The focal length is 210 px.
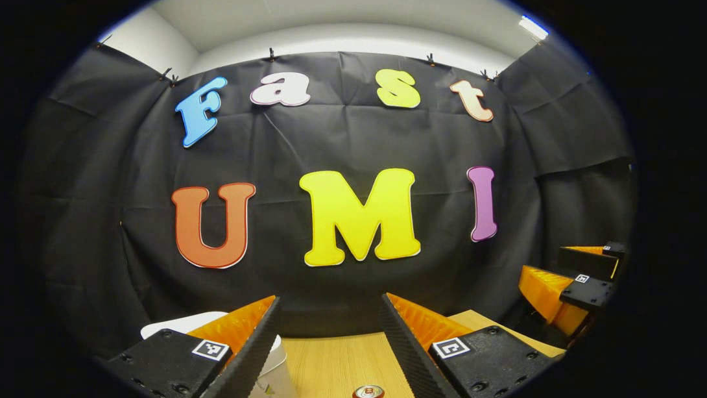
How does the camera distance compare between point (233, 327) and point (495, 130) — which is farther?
point (495, 130)

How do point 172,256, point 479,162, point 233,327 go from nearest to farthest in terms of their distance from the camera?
point 233,327 < point 172,256 < point 479,162

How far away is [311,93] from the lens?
630 mm

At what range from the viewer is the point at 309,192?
57.9 centimetres

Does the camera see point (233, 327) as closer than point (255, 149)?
Yes

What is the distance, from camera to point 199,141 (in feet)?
1.827

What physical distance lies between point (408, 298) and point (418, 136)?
603 mm

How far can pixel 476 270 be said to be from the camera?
619 mm

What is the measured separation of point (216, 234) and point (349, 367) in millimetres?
602

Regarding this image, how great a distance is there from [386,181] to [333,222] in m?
0.209

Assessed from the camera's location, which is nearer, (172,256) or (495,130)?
(172,256)

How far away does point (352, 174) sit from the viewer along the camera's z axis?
611mm

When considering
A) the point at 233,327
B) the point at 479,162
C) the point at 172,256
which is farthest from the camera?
the point at 479,162

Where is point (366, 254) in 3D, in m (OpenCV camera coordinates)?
(0.038, 0.180, 0.572)

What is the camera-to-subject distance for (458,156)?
64.2 centimetres

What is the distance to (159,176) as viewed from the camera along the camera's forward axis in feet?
1.613

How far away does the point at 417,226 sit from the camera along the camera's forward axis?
1.983 ft

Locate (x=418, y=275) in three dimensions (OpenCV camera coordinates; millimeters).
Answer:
(207, 264, 581)

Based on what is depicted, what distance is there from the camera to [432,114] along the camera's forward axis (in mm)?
670

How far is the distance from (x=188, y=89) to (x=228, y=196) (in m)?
0.664

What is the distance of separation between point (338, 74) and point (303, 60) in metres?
0.173

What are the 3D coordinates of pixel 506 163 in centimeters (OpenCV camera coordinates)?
(60.5, -16.8, 64.3)

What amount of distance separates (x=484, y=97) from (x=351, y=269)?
93.5 centimetres
